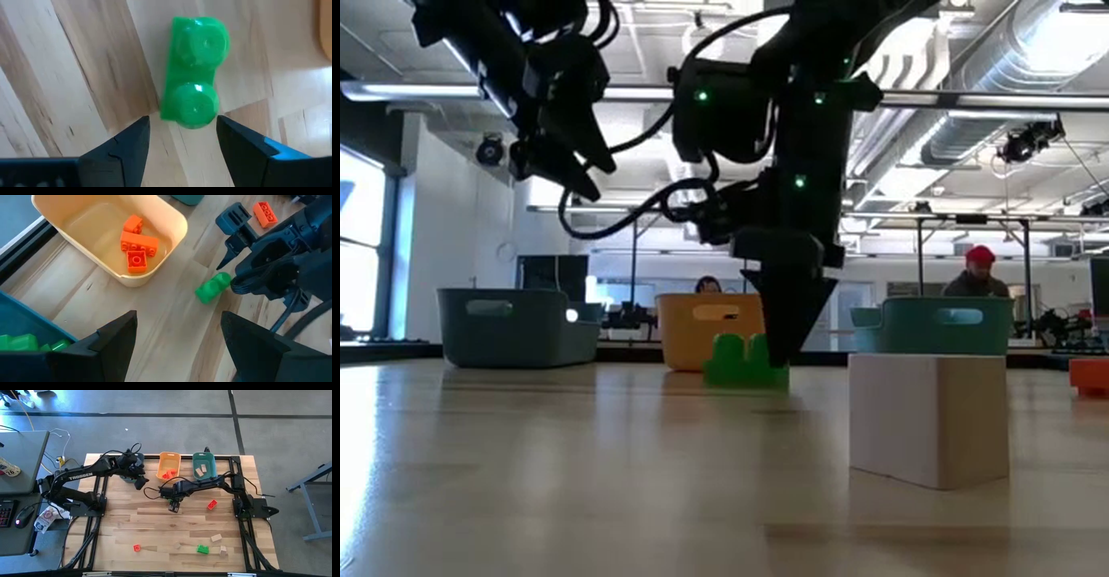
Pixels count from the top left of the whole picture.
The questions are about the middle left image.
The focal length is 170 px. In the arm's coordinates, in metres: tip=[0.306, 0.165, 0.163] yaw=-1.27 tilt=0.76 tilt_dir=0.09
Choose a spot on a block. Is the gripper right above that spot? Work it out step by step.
Block: at (213, 287)
Going straight down, the gripper lands at: (152, 342)
Gap right in the image ~ 0.101 m
Gap up in the image ~ 0.093 m
Image right, in the arm's axes = (cos(yaw), sin(yaw)) = (cos(-1.27), sin(-1.27)) = (0.296, -0.955)
Image up, in the arm's axes = (-sin(yaw), cos(yaw)) = (0.955, 0.296)
Move = gap right * image right + gap up * image up = 0.101 * (0.296, -0.955) + 0.093 * (0.955, 0.296) = (0.119, -0.069) m
Target = tip + move = (0.306, 0.165) + (0.119, -0.069) = (0.425, 0.096) m
Distance to move = sqrt(0.119**2 + (-0.069)**2) = 0.138 m
Lined up (within 0.02 m)? 0.138 >= 0.02, so no
